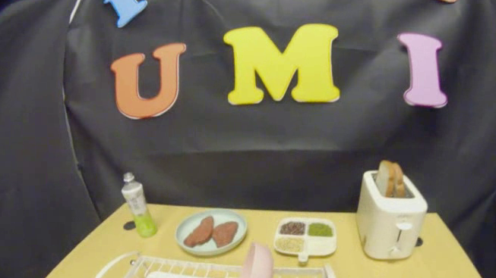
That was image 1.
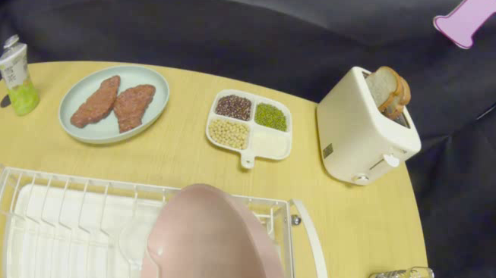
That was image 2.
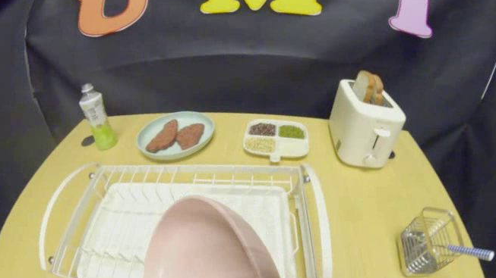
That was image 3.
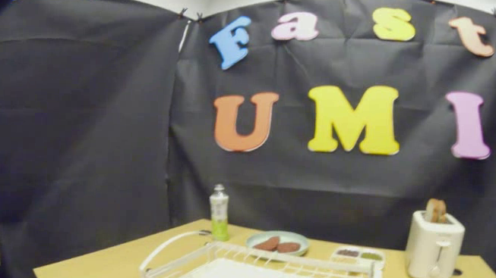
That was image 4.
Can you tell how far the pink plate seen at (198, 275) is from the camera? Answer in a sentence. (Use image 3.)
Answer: The pink plate seen at (198, 275) sits about 186 millimeters away.
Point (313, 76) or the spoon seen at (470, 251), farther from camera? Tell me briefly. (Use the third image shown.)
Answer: Probably point (313, 76).
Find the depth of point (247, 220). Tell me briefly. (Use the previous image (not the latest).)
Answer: Estimated at 398 millimeters.
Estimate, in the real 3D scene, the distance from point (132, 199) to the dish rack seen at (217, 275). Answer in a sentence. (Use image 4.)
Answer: They're about 751 millimeters apart.
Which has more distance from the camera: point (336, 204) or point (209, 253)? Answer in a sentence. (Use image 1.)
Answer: That's point (336, 204).
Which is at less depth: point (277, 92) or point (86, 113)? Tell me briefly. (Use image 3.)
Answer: Point (86, 113).
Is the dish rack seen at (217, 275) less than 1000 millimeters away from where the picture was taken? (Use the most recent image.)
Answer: Yes
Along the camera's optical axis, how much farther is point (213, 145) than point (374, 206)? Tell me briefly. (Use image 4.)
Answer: Around 375 millimeters, I think.
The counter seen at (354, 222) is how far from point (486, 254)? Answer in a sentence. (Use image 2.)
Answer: The distance is about 675 millimeters.
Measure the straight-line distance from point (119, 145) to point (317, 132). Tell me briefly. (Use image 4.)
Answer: ~872 millimeters
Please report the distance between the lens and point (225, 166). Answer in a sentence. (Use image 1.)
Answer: The camera is 830 millimeters from point (225, 166).
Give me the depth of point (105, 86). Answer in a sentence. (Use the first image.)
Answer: I'd estimate 850 millimeters.
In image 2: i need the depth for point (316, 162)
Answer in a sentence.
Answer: The depth is 471 millimeters.
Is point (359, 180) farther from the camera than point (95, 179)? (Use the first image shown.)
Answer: No
